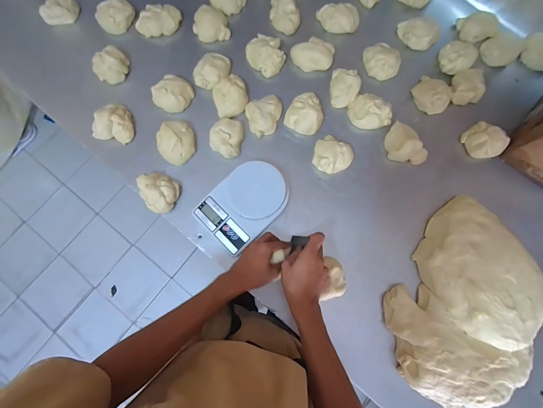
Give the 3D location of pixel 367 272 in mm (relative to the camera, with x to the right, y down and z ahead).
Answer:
(229, 163, 610)

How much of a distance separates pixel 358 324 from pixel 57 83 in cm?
102.7

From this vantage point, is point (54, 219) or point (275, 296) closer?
point (275, 296)

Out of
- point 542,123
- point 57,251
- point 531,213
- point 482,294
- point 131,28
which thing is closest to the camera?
point 482,294

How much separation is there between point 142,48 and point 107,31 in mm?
107

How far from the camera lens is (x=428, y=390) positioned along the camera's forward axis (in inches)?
19.65

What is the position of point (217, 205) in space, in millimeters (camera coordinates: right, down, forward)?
(-127, 3, 604)

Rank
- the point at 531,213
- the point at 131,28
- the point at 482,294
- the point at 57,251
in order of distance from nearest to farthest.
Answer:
1. the point at 482,294
2. the point at 531,213
3. the point at 131,28
4. the point at 57,251

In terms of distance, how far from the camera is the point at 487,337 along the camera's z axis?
0.499 meters

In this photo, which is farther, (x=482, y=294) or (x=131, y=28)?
(x=131, y=28)

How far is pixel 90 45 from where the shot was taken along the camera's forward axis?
70.7cm

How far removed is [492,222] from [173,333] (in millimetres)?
677

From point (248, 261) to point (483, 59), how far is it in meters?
0.832

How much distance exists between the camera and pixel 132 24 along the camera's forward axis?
74.5cm

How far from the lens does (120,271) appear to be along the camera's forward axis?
4.884 feet

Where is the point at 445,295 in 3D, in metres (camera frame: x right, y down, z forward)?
(0.360, 0.188, 0.529)

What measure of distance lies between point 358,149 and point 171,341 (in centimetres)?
59.6

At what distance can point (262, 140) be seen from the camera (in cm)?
66.7

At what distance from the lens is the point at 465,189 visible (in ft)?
2.189

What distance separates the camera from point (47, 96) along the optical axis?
736mm

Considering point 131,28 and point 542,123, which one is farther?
point 131,28

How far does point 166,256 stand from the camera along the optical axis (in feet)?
4.915

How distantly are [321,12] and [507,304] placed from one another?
2.704 feet
